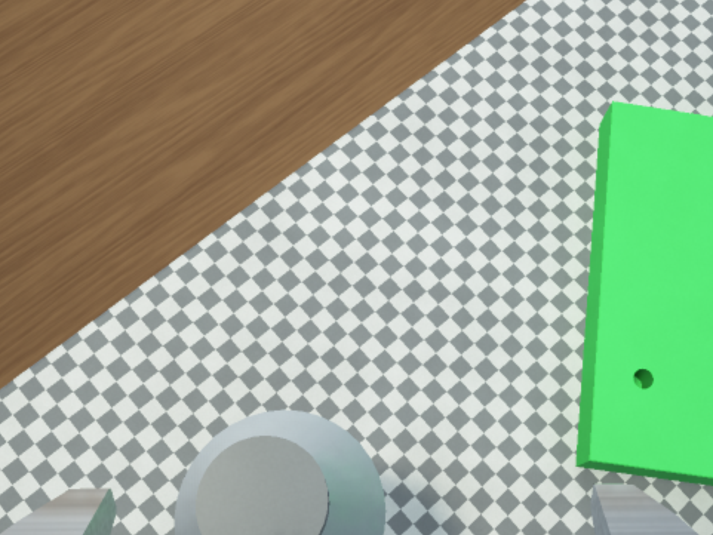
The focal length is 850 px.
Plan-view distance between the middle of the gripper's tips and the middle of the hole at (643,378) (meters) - 0.142m
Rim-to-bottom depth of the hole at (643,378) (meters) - 0.016m
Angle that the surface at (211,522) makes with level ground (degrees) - 0 deg
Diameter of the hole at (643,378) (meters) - 0.009m
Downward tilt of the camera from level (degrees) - 71 deg
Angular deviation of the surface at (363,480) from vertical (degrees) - 26 deg
